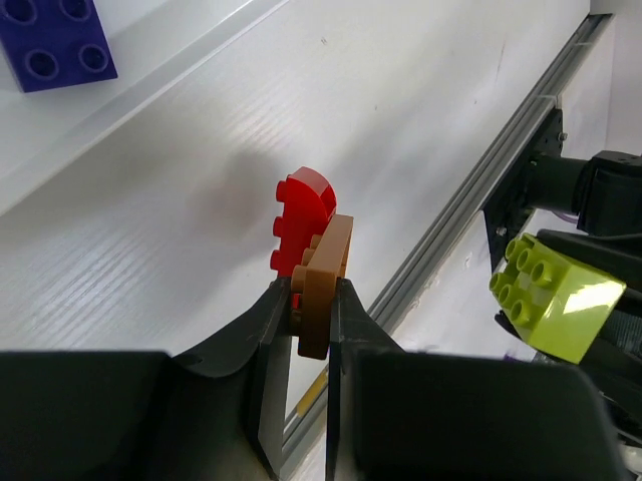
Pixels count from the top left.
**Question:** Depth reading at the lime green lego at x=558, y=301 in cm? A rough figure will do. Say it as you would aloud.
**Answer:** Thirteen centimetres.

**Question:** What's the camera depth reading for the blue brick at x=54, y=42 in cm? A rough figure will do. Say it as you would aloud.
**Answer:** Thirteen centimetres.

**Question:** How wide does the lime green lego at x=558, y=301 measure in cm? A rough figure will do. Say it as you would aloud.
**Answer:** Four centimetres.

